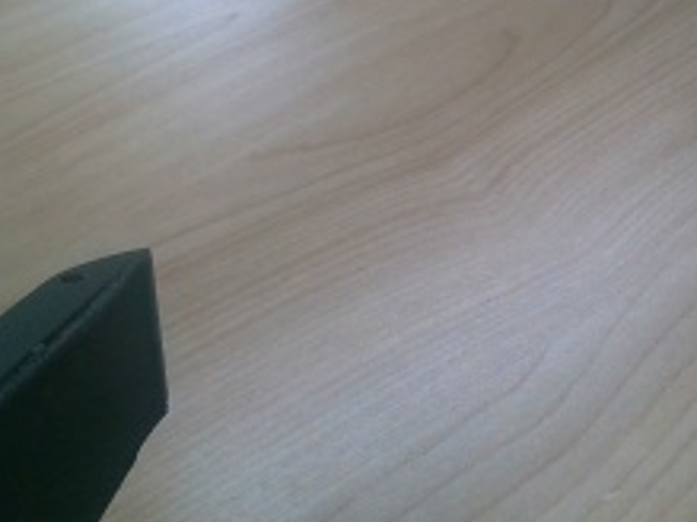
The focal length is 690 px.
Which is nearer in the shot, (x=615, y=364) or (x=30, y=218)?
(x=615, y=364)

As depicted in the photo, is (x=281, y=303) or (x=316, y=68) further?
(x=316, y=68)

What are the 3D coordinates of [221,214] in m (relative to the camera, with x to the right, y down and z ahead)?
(-0.035, -0.013, 0.199)

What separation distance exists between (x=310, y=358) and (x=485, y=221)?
0.062m

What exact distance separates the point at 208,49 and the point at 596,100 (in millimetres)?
127

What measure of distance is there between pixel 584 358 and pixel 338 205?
7.9 centimetres

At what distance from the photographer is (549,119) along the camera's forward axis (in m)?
0.208

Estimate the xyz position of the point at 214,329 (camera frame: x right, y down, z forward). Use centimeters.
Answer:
(-3.4, 1.7, 18.2)

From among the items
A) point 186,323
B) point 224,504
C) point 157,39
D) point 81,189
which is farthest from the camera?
point 157,39

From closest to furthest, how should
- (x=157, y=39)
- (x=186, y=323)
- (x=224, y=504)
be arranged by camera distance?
(x=224, y=504)
(x=186, y=323)
(x=157, y=39)

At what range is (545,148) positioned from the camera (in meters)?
0.203

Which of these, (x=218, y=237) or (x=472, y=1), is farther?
(x=472, y=1)

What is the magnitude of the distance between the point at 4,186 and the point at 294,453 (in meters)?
0.118

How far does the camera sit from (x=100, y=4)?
0.803 ft

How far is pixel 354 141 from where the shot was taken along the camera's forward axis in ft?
0.685

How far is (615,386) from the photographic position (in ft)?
0.547

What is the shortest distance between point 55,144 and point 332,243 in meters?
0.092

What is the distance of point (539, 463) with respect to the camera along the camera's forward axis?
0.523 ft

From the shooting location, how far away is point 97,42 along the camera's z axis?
0.236 metres

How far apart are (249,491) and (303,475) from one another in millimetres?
13

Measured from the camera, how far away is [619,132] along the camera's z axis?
0.204m

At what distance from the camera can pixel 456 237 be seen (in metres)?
0.190

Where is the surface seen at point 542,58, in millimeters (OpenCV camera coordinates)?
(64, -67, 221)
